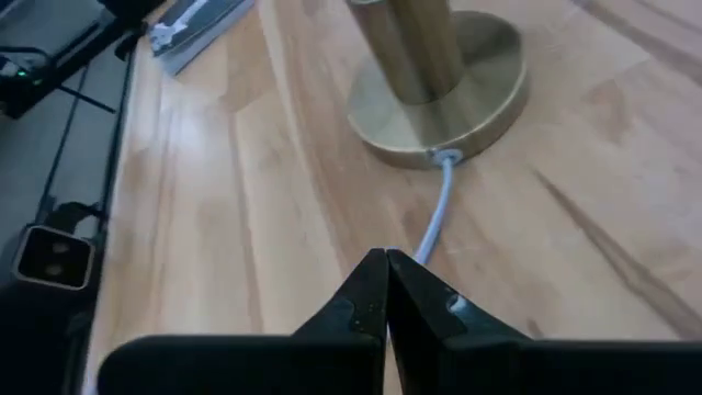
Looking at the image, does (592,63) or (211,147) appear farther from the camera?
(211,147)

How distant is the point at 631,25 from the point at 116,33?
1.990 ft

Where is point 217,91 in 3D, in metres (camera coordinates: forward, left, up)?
(0.317, 0.121, 0.097)

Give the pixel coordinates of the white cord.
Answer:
[436, 219]

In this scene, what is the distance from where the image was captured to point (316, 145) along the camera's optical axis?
22.8 cm

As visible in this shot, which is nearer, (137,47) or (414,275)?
(414,275)

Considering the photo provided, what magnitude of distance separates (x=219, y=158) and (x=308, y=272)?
135 mm

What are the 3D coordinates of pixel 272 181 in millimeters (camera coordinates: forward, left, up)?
(231, 52, 12)

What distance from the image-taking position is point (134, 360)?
0.114ft

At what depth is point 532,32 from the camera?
189mm

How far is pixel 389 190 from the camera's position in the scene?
18.4 cm

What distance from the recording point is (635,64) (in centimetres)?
15.3

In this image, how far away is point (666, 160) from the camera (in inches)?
5.01

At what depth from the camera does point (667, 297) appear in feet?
0.356

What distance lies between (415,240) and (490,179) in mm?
43

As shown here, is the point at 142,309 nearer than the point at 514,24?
No

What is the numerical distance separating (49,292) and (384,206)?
0.234m

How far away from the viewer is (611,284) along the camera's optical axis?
11.7 centimetres
